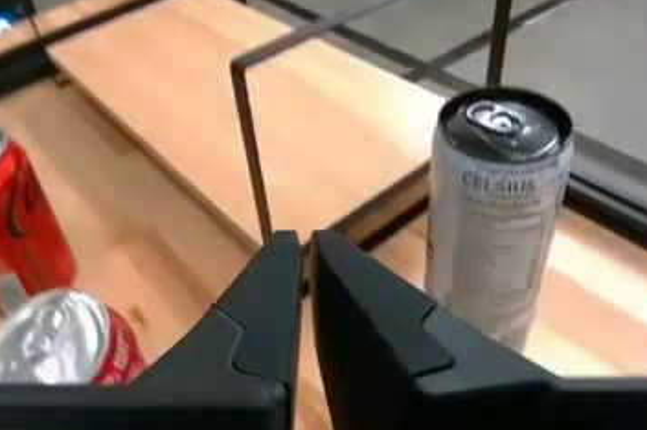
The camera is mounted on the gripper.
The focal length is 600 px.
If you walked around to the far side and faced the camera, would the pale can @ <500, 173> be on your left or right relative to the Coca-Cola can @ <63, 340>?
Left
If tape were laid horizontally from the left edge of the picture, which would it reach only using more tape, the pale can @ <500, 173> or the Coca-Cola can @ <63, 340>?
The pale can
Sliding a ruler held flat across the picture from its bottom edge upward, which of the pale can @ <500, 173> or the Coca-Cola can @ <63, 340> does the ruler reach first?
The Coca-Cola can
